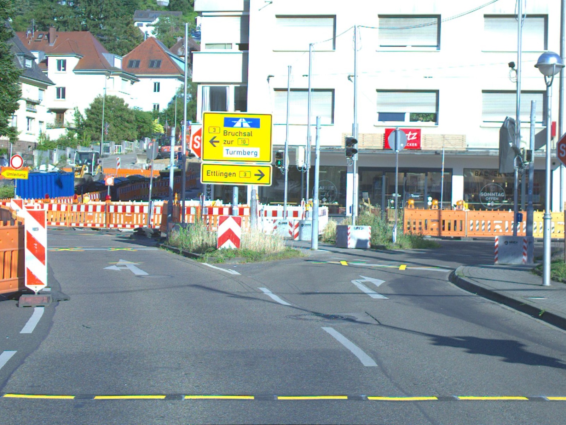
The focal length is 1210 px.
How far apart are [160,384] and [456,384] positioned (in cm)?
243

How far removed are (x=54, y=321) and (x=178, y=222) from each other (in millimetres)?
23254

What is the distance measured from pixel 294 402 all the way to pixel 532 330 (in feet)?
18.9

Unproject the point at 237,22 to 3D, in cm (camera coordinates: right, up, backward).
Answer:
(-193, 793, -5086)

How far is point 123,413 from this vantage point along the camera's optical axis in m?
8.54

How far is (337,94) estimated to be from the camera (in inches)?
1946

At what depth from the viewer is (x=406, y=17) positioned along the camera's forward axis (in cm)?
4895

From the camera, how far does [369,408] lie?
28.5 feet

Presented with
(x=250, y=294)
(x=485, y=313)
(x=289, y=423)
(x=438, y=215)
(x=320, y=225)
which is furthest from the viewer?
(x=438, y=215)

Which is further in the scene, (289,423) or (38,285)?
(38,285)

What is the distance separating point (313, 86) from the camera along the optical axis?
49.4 meters

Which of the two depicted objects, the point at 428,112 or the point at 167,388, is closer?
the point at 167,388

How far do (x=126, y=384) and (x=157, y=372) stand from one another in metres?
0.80

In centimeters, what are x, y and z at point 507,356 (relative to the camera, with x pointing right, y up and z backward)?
(216, -137, -1167)

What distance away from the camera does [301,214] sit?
45580mm

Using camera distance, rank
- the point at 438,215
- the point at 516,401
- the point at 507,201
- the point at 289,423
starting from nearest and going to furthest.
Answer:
the point at 289,423 → the point at 516,401 → the point at 438,215 → the point at 507,201

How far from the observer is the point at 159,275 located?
72.9 ft

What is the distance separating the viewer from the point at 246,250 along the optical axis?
26946 mm

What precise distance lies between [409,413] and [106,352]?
3965 mm

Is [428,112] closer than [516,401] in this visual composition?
No

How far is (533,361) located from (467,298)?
7311mm

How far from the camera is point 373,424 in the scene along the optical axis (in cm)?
814

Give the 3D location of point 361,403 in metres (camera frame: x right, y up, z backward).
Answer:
(0.58, -1.40, -8.96)
